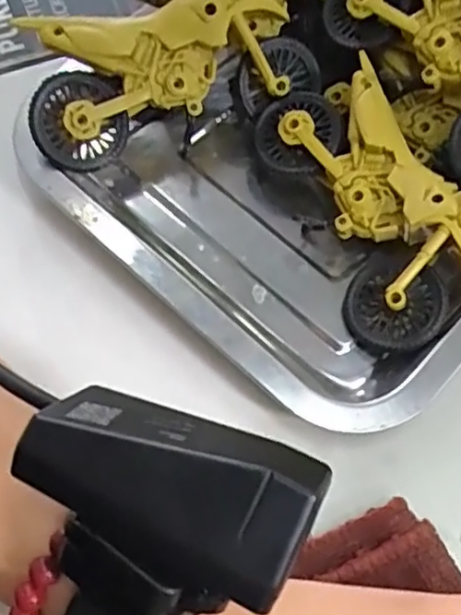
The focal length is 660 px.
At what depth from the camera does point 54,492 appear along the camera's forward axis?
0.152m

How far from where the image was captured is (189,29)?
26.4cm

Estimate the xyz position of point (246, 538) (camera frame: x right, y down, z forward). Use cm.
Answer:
(0.3, 5.0, 13.9)

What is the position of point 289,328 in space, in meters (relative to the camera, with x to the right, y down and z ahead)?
(0.023, 0.008, 0.260)

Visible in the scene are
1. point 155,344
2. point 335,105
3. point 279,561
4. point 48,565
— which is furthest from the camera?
point 335,105

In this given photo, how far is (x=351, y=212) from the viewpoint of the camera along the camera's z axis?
25.8 centimetres

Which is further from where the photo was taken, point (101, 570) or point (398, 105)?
point (398, 105)

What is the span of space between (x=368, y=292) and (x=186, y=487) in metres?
0.140

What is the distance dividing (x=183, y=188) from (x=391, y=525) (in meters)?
0.164

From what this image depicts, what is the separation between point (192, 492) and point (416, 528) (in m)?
0.105

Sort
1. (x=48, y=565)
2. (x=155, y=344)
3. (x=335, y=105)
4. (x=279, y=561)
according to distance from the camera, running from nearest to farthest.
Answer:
(x=279, y=561) → (x=48, y=565) → (x=155, y=344) → (x=335, y=105)

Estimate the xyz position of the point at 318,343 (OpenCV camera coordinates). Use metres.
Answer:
(0.034, 0.014, 0.256)

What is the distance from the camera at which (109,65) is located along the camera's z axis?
0.854ft

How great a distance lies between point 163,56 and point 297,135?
0.061 m

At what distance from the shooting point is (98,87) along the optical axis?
267mm

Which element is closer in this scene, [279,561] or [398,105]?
[279,561]

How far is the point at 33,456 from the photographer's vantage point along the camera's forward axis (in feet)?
0.503

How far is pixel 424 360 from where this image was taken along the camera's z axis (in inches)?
9.47

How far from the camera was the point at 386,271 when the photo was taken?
10.21 inches

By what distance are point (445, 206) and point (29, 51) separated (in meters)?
0.202

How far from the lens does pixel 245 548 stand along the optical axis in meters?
0.139

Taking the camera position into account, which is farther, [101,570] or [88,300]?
[88,300]
